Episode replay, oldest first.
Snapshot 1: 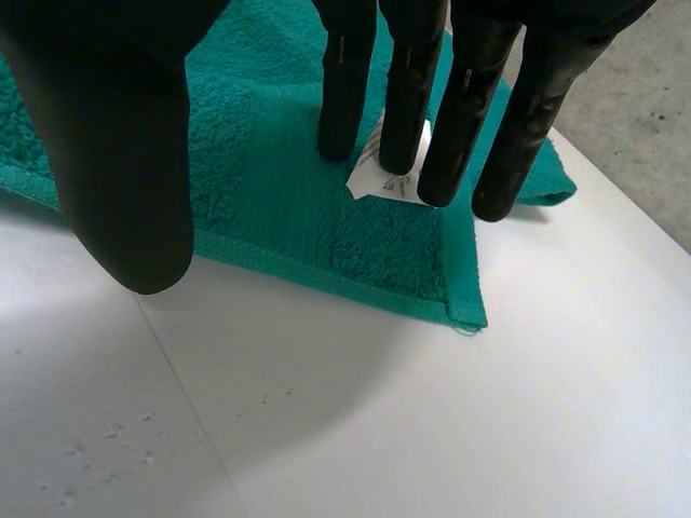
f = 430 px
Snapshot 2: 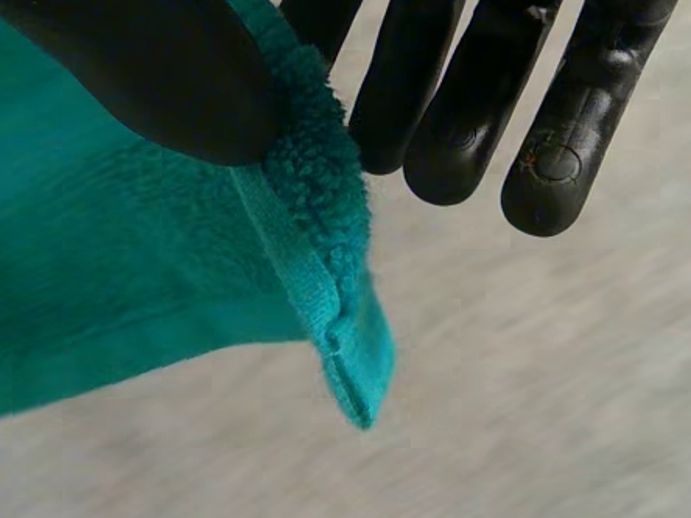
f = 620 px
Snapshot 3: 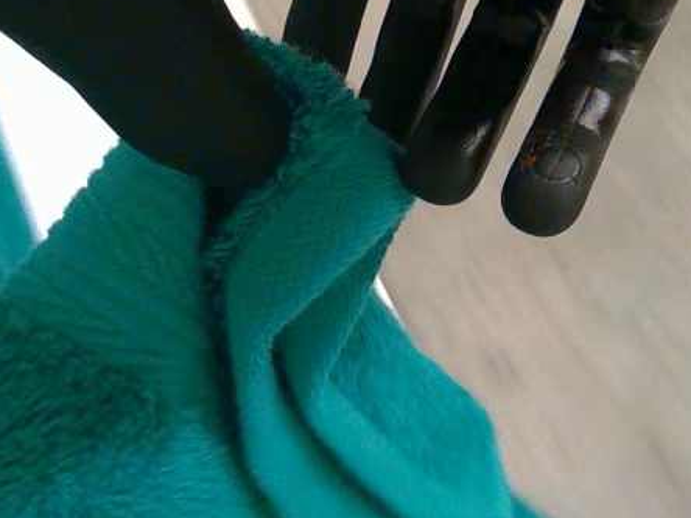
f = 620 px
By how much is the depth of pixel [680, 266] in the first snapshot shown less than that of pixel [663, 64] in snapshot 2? 0.193 meters.
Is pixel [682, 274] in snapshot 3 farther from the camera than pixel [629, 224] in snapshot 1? Yes.
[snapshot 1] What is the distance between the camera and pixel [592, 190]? Approximately 0.437 meters.
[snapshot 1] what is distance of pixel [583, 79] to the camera Approximately 0.497 meters.
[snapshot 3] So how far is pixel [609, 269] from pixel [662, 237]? Approximately 0.052 meters.
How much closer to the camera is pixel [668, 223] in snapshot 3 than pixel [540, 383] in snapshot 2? 0.097 meters.
